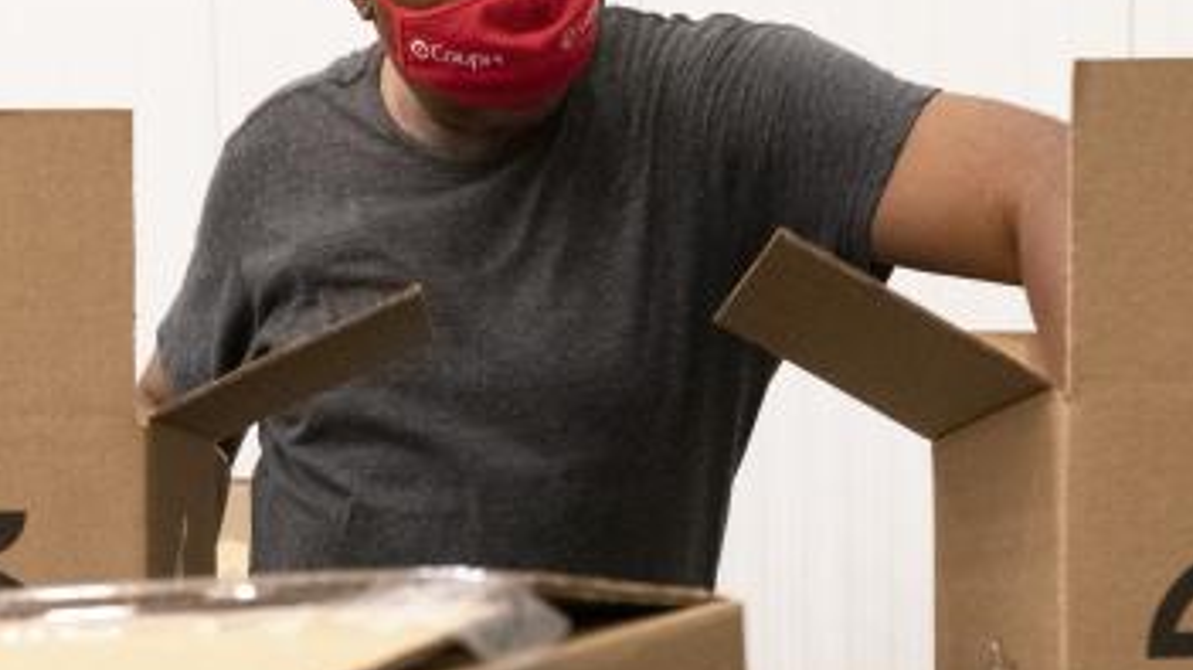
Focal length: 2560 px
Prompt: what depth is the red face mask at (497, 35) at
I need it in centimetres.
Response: ~160.0 cm.

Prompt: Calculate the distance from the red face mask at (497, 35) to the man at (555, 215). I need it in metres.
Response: ~0.157 m.

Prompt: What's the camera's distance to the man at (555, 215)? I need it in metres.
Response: ~1.722 m.

